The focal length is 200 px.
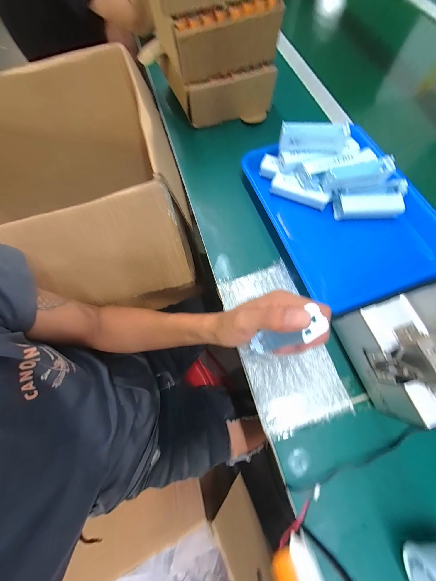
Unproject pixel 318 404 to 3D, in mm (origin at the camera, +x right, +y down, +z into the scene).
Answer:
(135, 154, 274)

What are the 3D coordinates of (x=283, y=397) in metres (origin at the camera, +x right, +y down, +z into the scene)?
(0.089, 0.145, 0.276)

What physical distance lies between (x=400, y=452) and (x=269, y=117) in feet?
2.73

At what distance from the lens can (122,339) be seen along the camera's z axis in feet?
1.06

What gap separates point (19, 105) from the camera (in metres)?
0.42

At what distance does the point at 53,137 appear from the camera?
478mm

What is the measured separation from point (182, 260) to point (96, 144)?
39.4cm

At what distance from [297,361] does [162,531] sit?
537 mm

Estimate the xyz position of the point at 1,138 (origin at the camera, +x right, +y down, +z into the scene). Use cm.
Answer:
(-49.1, -34.6, 46.3)

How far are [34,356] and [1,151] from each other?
1.904 feet

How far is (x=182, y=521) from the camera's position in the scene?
47.4cm

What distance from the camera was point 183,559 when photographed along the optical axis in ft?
1.66

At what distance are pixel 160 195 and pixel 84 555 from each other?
28.38 inches

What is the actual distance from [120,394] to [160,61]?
2.238 ft

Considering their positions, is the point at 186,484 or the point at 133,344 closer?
the point at 133,344

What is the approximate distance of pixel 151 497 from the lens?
50.2 centimetres

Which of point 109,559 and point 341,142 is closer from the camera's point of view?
point 341,142

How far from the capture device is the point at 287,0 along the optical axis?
891 mm

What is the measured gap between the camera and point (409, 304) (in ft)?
0.75

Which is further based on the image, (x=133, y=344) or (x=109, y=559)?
(x=109, y=559)

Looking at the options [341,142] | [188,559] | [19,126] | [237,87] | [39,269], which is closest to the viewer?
[39,269]

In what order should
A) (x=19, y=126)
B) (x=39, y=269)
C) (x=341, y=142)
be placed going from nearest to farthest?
(x=39, y=269), (x=341, y=142), (x=19, y=126)

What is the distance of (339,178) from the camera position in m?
0.33
